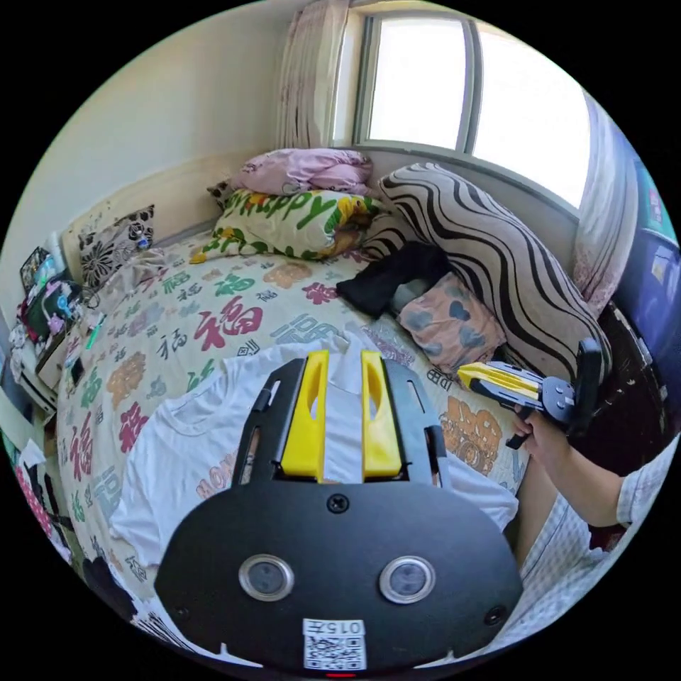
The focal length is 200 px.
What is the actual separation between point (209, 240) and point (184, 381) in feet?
3.26

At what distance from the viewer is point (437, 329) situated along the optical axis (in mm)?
510

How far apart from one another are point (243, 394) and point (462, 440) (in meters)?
0.50

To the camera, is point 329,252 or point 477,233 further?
point 329,252

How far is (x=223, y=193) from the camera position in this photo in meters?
1.08

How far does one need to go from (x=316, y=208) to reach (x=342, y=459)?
92.1 cm

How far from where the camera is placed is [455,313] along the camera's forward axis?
0.49 meters

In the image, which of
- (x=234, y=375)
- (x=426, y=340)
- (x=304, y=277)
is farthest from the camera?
(x=304, y=277)

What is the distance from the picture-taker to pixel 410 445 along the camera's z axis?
2.63 inches

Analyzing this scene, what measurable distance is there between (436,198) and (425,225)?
0.11 meters

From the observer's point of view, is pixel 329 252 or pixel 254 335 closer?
pixel 254 335

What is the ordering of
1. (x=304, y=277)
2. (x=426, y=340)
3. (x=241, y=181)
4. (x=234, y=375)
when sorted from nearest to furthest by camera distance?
(x=234, y=375) < (x=426, y=340) < (x=304, y=277) < (x=241, y=181)

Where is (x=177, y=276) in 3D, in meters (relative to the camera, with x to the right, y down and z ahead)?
(-0.840, -0.359, 0.749)

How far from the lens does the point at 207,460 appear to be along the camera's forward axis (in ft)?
0.98

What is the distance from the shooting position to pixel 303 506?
4.4 cm

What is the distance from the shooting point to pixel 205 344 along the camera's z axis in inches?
19.34

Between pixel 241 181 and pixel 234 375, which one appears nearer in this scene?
pixel 234 375

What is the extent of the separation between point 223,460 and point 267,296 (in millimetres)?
532

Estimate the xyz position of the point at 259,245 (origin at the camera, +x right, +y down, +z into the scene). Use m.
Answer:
(-0.432, -0.520, 0.884)

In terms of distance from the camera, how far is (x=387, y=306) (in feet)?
2.02

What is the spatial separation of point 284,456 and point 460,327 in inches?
21.17

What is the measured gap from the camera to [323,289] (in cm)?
70.1

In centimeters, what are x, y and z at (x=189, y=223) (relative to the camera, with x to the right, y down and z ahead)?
(-129.4, -102.9, 114.7)
